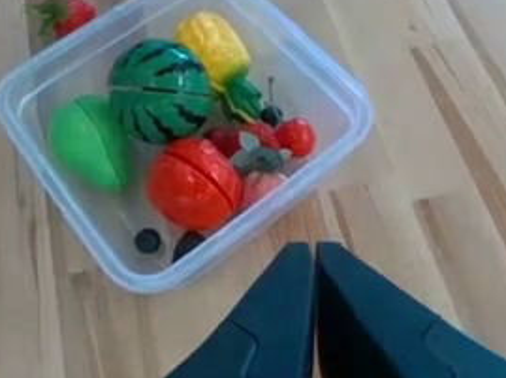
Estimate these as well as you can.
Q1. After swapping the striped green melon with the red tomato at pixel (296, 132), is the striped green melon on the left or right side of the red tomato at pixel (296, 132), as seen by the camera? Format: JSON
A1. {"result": "right"}

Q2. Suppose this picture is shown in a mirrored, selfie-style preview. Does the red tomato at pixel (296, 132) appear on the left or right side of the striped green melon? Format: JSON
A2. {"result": "left"}

